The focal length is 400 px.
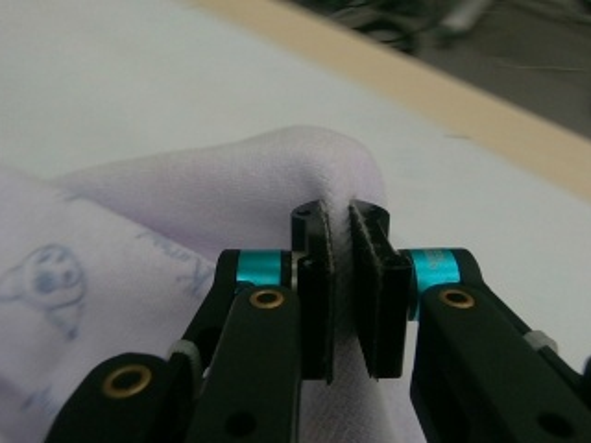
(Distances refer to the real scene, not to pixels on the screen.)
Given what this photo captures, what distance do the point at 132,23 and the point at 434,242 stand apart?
9.33 inches

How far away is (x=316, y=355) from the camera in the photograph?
8.2 cm

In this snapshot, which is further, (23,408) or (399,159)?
(399,159)

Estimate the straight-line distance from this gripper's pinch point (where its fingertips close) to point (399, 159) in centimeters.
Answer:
11.6

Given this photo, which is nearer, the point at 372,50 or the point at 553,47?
the point at 372,50

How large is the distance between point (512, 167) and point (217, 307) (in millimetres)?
197

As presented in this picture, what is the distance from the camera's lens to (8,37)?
24.8 centimetres

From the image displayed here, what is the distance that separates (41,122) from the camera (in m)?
0.210

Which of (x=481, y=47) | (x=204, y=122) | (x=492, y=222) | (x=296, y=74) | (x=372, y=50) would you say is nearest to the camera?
(x=492, y=222)

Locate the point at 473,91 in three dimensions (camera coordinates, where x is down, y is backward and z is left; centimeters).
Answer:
(-9.0, -27.7, -12.3)

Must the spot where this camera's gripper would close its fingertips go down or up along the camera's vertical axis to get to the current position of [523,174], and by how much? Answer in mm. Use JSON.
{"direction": "up", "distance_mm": 31}

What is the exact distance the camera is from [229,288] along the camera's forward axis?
3.08 inches

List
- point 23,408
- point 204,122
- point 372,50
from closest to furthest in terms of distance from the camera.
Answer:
point 23,408
point 204,122
point 372,50

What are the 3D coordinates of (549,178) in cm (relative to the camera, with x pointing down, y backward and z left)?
(-2.5, -23.4, -14.9)

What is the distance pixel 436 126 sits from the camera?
22.8cm

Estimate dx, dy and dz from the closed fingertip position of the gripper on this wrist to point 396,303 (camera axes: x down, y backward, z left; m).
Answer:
(0.010, 0.034, -0.011)

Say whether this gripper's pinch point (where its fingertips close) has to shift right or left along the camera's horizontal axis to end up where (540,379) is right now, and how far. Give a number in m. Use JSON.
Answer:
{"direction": "right", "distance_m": 0.024}

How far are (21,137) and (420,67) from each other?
0.253 meters

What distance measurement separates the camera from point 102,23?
0.262 meters

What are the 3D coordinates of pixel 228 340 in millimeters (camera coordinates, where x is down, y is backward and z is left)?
(18, -60, 10)

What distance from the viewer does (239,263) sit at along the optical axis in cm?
8.4

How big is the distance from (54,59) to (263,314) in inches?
9.79

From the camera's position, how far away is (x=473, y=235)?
0.188 m

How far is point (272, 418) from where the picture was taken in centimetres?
4.8

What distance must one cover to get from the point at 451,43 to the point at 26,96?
1.522 meters

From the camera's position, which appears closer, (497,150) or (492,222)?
(492,222)
